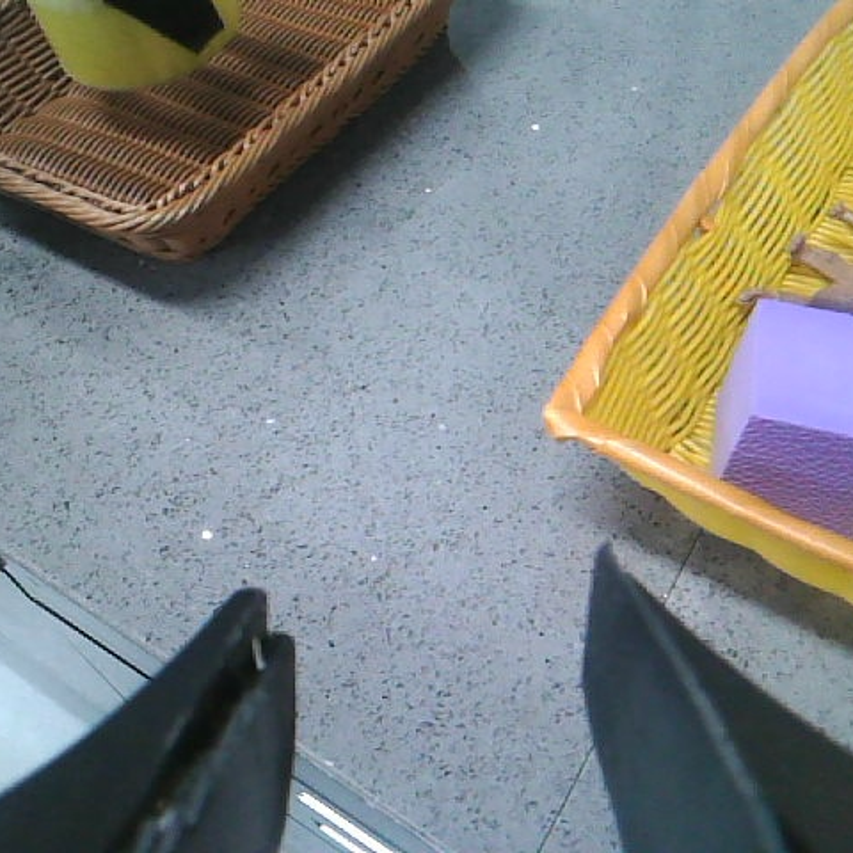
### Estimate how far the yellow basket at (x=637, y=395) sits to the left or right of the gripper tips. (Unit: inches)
Something like 3.2 in right.

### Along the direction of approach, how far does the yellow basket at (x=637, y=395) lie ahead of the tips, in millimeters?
Around 224 mm to go.

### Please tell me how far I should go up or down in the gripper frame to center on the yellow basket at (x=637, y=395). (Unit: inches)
Move the gripper 1.8 in down.

